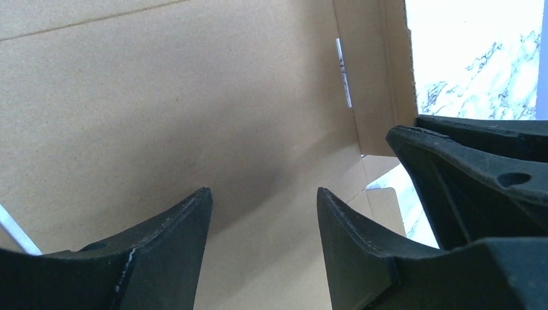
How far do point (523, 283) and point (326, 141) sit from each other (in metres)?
0.170

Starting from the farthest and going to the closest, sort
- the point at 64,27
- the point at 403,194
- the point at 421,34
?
the point at 403,194 > the point at 421,34 > the point at 64,27

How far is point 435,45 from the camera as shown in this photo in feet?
0.858

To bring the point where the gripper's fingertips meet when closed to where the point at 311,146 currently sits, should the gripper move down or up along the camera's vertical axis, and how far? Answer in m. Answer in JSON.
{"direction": "up", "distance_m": 0.027}

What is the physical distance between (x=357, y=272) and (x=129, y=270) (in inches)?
2.29

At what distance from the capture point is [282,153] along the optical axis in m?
0.178

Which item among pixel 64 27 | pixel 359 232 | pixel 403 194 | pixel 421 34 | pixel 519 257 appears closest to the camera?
pixel 519 257

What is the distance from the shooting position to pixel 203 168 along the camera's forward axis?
149 mm

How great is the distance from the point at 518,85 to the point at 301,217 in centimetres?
43.1

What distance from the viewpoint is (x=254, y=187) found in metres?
0.170

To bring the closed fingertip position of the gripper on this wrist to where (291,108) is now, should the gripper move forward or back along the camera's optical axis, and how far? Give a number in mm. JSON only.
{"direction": "forward", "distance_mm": 27}

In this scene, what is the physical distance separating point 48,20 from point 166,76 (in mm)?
45

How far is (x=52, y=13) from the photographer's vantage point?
0.104m

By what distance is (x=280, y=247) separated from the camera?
19.2 cm

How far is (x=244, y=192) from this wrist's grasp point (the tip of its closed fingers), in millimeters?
22

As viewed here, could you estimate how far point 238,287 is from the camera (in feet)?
0.580

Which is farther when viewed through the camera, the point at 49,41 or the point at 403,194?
the point at 403,194

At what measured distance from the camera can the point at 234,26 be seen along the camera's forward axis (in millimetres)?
146

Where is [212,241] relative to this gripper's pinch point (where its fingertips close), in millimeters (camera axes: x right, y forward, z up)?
(-30, 11, -29)

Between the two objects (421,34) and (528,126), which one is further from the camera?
(421,34)

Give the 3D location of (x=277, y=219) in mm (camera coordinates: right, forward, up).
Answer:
(1, 185, -41)

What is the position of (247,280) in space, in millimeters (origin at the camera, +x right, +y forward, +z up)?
(-19, 180, -79)

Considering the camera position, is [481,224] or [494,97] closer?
[481,224]

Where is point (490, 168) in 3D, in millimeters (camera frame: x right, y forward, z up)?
(81, 104, -4)

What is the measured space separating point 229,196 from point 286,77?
0.259 ft

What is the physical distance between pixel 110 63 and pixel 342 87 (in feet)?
0.469

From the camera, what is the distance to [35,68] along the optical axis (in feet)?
0.341
